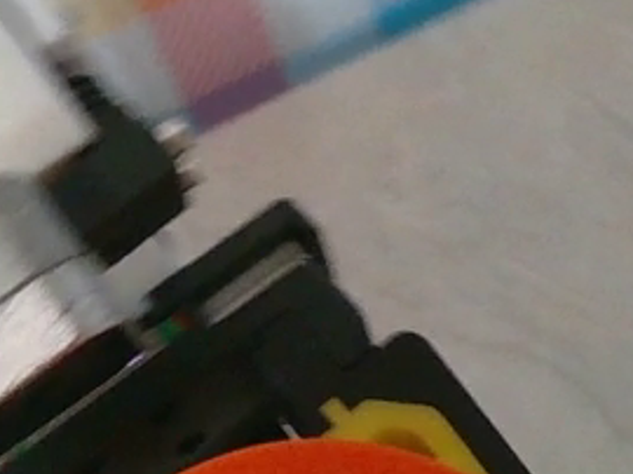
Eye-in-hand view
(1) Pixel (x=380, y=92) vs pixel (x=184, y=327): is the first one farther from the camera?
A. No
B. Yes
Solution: B
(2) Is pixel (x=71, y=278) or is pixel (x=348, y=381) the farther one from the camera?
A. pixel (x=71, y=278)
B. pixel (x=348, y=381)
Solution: B
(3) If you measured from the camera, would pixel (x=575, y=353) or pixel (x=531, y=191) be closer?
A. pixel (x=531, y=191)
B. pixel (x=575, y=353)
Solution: B
